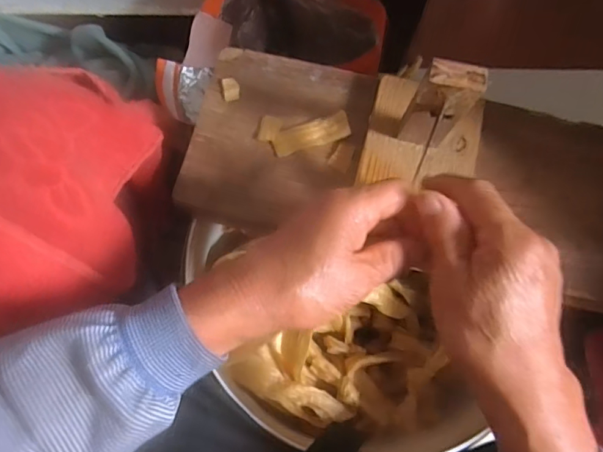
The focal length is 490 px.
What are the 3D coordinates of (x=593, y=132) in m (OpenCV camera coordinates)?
(0.249, -0.080, 0.425)

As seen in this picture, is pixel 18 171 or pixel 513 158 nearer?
pixel 18 171

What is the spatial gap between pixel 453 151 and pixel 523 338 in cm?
18.7

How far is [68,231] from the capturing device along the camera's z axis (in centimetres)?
30.6

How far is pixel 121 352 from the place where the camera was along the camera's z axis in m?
0.243

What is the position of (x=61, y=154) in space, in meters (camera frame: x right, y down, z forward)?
(-0.156, -0.047, 0.311)

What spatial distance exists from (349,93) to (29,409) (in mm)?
337

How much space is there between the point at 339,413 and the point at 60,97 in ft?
1.111

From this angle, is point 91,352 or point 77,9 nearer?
point 91,352

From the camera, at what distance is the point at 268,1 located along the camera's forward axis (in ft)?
2.227

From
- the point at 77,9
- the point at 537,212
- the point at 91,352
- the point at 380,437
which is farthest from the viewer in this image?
the point at 77,9

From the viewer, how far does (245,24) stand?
0.641m

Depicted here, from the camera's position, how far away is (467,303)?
0.842ft

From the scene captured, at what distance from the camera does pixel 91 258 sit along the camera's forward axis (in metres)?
0.315

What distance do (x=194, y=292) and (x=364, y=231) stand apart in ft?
0.329

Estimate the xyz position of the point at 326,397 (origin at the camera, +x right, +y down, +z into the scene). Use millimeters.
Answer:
(22, 153, 435)

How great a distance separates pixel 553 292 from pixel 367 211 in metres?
0.108

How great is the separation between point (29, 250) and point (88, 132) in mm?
90

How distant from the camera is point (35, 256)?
0.967 feet

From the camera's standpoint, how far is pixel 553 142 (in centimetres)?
42.1

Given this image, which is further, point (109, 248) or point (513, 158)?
point (513, 158)

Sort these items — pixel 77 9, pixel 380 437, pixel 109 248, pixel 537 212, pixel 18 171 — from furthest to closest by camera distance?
pixel 77 9, pixel 380 437, pixel 537 212, pixel 109 248, pixel 18 171

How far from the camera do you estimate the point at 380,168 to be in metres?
0.387
